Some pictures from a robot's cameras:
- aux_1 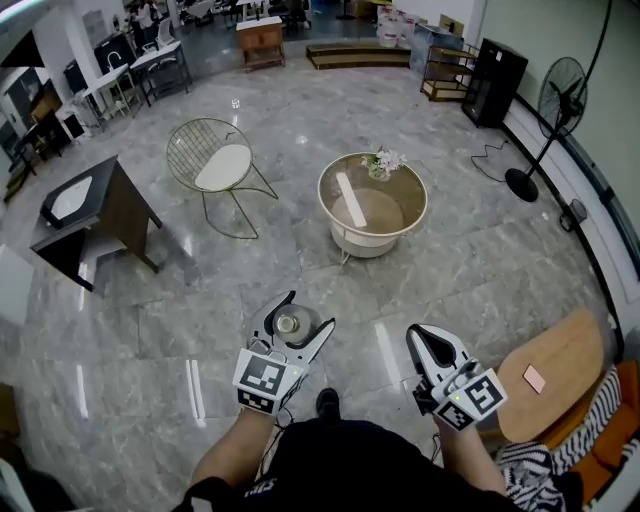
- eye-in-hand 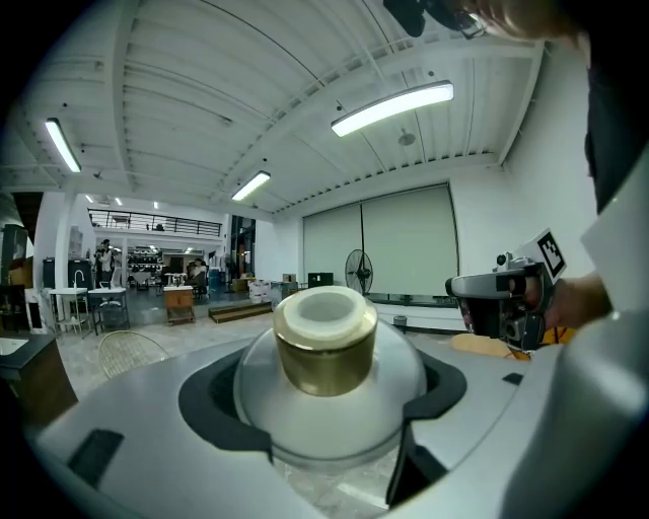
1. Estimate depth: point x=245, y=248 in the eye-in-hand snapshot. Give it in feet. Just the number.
22
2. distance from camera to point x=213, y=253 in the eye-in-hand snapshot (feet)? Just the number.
23
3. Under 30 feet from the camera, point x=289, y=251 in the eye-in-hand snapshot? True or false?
true
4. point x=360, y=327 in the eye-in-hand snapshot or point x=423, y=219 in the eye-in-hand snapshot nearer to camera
point x=360, y=327 in the eye-in-hand snapshot
